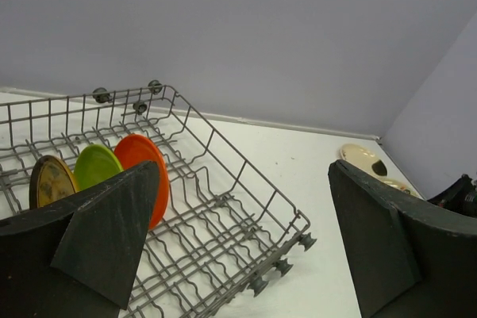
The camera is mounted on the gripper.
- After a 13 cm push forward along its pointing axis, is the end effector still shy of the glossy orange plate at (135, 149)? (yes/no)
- Yes
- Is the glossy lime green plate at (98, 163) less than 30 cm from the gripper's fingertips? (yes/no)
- No
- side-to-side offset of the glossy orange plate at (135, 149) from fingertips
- 18.1 cm left
